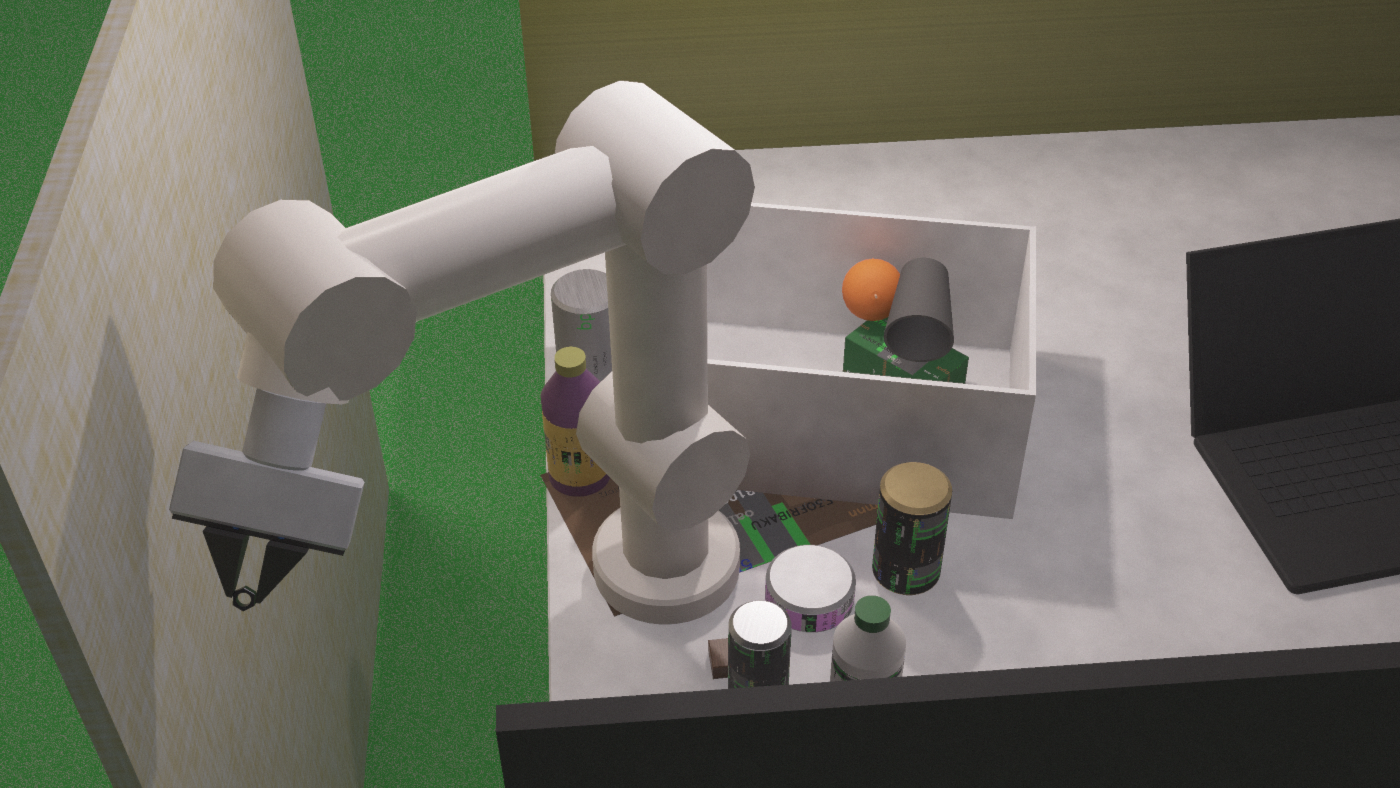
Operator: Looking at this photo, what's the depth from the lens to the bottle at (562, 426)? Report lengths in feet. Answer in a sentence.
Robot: It's about 5.1ft away.
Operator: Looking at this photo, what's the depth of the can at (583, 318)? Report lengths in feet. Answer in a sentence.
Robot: It's about 5.5ft away.
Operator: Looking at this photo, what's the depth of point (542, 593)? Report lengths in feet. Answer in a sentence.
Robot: It's about 7.6ft away.
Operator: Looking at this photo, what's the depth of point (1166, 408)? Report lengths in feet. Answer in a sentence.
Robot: It's about 5.6ft away.
